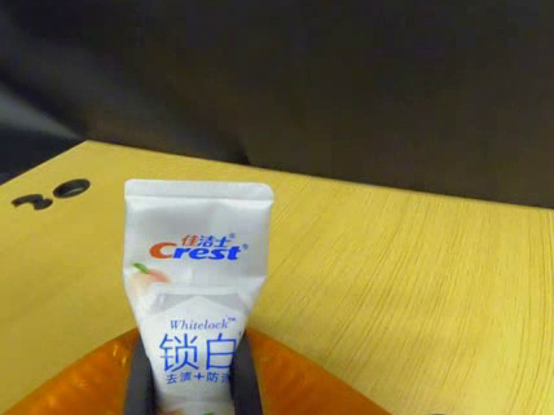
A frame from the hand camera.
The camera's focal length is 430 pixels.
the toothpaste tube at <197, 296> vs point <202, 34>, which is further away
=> point <202, 34>
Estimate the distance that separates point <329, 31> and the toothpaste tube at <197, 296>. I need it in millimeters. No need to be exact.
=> 306 mm
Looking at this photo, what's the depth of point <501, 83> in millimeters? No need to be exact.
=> 306 mm
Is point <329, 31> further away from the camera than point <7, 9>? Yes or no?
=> no
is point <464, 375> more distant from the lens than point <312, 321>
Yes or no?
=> no
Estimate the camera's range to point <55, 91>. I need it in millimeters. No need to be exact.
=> 582 mm
